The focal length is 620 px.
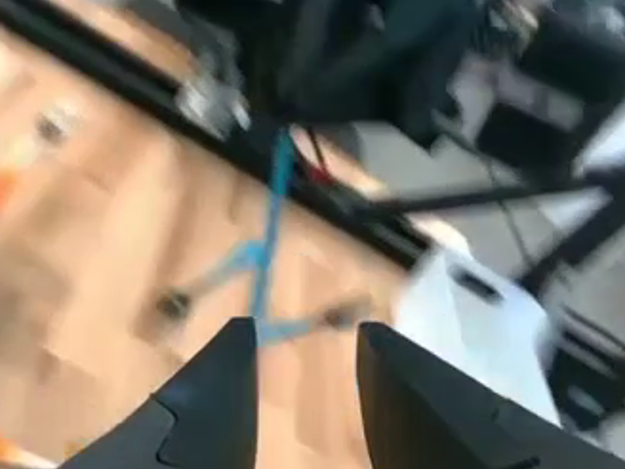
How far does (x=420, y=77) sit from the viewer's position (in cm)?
23.1

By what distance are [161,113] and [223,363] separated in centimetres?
57.1

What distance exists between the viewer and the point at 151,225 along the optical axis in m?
0.49

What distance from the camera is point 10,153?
444 millimetres

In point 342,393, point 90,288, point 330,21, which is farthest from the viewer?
point 342,393

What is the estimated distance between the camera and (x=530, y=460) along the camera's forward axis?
0.06 meters

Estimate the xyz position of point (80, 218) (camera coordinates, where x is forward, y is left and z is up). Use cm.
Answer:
(44.3, 17.2, 1.2)

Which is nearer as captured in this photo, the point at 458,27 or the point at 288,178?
the point at 458,27

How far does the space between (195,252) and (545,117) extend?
32.2 cm

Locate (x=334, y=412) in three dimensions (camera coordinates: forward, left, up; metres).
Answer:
(0.465, -0.015, -0.134)

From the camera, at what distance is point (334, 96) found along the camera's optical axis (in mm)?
202

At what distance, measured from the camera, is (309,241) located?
24.67 inches

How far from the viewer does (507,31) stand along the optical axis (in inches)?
9.32

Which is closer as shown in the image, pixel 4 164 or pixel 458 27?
pixel 458 27

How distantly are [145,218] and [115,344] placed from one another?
0.14m

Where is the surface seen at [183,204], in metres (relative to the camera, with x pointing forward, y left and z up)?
(0.536, 0.114, 0.026)

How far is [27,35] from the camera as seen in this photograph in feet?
1.89

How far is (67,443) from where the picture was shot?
0.32 meters

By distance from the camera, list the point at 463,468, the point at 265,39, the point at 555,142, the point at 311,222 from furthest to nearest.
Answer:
the point at 311,222 → the point at 265,39 → the point at 555,142 → the point at 463,468

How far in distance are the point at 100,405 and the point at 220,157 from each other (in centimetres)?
34.2

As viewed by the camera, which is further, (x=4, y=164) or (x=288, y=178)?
(x=288, y=178)

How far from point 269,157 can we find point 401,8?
44.2cm

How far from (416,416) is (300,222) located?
0.56 meters
